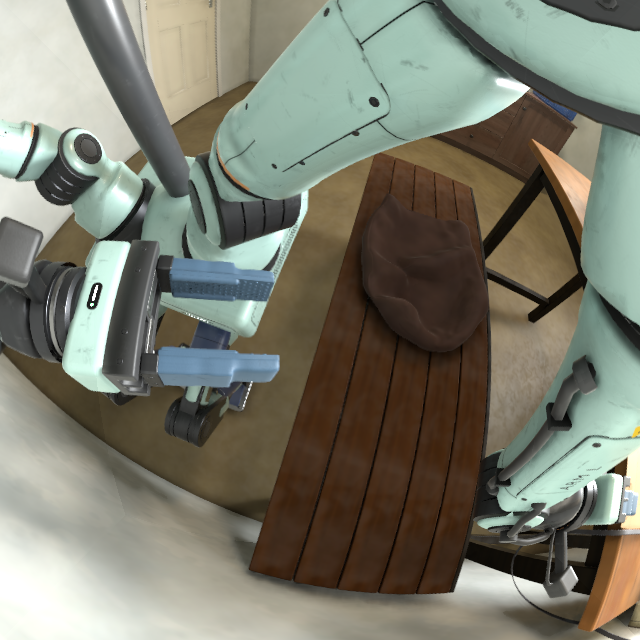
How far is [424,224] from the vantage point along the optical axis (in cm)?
74.1

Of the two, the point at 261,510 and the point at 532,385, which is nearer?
the point at 261,510

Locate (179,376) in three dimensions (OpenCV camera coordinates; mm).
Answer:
(-82, 33, 152)

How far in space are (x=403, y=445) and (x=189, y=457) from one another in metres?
0.686

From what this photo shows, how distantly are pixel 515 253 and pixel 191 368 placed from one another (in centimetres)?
187.9

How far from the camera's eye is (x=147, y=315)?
159 mm

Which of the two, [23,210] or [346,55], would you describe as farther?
[23,210]

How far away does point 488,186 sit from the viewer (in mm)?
1794

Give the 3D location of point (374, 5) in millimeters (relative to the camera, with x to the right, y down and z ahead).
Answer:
(16, -93, 47)

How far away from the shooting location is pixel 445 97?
6.1 cm

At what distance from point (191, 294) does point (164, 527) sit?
0.496 metres

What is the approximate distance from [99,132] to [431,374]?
6.763 feet

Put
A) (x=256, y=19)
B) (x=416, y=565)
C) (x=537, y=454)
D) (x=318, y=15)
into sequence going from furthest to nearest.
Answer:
(x=256, y=19) > (x=416, y=565) > (x=537, y=454) > (x=318, y=15)

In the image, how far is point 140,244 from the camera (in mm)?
164

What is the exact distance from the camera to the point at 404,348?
559 mm

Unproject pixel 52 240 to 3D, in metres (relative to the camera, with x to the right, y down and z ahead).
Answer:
(-1.524, -0.453, 1.092)

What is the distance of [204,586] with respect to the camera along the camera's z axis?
0.818 feet

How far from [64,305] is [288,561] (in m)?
0.475

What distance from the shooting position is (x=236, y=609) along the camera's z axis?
22.0cm

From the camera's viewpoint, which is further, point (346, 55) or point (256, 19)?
point (256, 19)

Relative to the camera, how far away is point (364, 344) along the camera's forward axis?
1.810 feet

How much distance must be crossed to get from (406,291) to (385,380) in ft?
0.692

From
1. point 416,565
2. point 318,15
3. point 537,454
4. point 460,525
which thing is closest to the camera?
point 318,15
